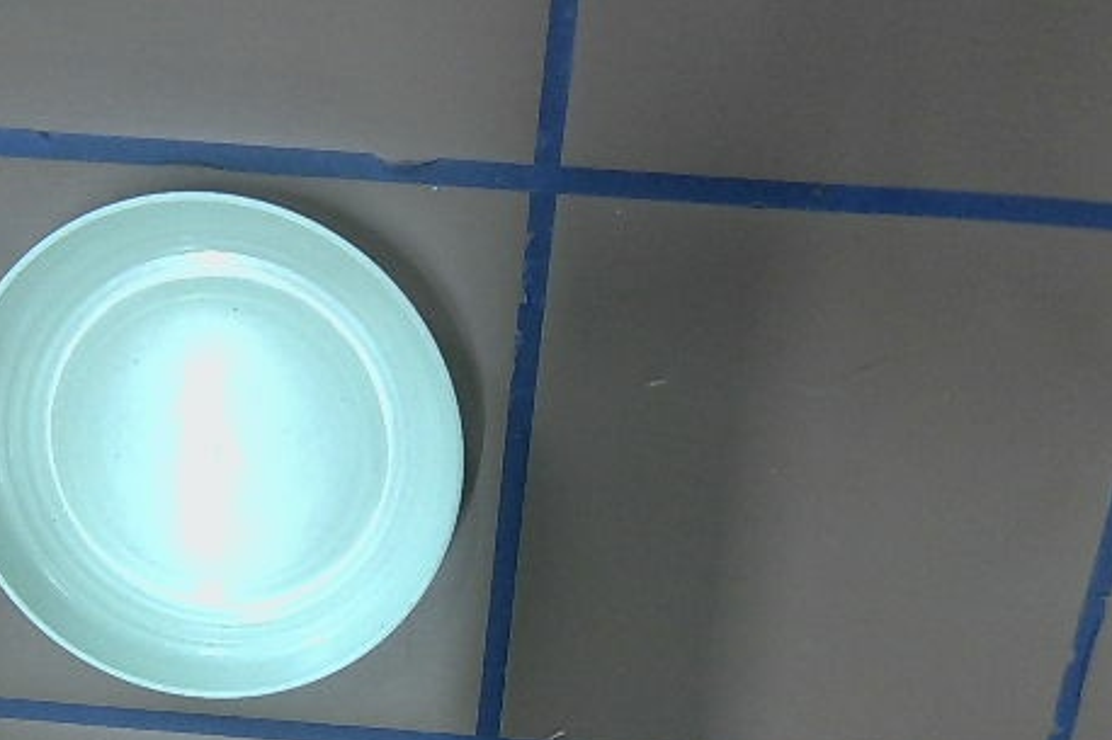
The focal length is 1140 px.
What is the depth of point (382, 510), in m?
0.448
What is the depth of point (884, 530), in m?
0.453
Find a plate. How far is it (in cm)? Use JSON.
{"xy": [202, 428], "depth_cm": 44.6}
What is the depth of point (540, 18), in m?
0.405
